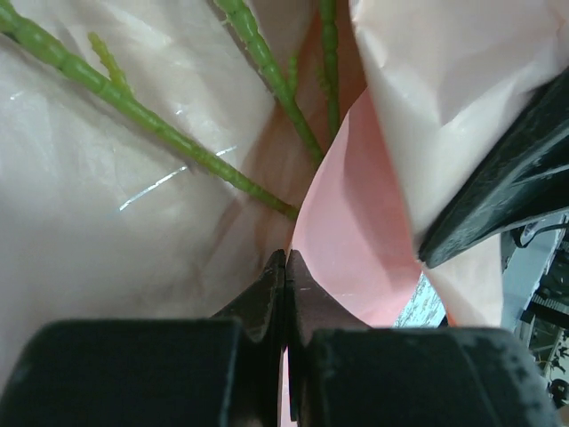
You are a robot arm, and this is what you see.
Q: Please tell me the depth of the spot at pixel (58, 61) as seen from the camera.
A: Close to 0.07 m.
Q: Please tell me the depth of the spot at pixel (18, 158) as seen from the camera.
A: Close to 0.08 m.
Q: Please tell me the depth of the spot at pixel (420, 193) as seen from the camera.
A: Close to 0.11 m.
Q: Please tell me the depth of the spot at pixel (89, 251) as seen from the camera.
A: Close to 0.10 m.
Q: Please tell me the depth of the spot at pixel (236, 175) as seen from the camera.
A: Close to 0.12 m.
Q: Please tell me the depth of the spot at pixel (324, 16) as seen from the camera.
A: Close to 0.13 m.
